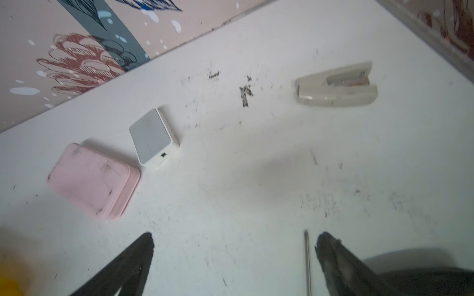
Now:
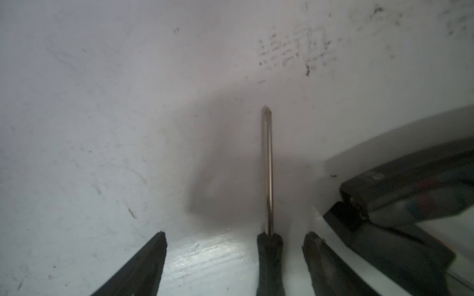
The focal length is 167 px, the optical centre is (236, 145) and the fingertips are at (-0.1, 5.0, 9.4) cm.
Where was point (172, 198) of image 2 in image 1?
[250, 276]
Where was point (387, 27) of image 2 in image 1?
[363, 200]
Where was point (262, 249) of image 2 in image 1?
out of view
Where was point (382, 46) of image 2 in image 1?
[362, 209]
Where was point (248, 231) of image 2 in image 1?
out of view
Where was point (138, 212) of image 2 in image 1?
[228, 282]
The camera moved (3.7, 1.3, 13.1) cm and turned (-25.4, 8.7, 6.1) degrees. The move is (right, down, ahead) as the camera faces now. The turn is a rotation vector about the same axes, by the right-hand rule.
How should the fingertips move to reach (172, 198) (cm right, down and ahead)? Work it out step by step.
Match in image 1: (250, 276)
Lens distortion: small
With the camera's turn undone = (250, 276) rotated by (25.4, -8.7, -6.1) degrees = (232, 182)
Parallax in x = 232 - 172 = 60 px
Pixels from centre = 232 - 236 = -4 px
Depth = (focal length × move right - pixels from centre × move ahead) / parallax = (167 × 3.7 - (-4) × 13.1) / 60 = (617.9 - (-52.4)) / 60 = 670.3 / 60 = 11.2 cm
Right of the camera ≈ -4.3 cm
Down from the camera ≈ 3.4 cm
Offset = (right, down, depth) - fingertips = (-4.3, 3.4, 11.2) - (-0.1, 5.0, 9.4) = (-4.2, -1.6, 1.8) cm
Would closing now pinch that exact spot? no
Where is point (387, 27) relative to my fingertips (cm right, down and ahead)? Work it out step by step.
Match in image 1: (363, 200)
Lens distortion: small, but non-square pixels can throw off triangulation
Depth by eye ≈ 9.2 cm
Right of the camera ≈ 8.4 cm
Down from the camera ≈ -6.1 cm
Offset = (right, down, depth) - fingertips = (8.4, -6.1, 9.2) - (-0.1, 5.0, 9.4) = (8.5, -11.1, -0.2) cm
Would closing now pinch that exact spot? no
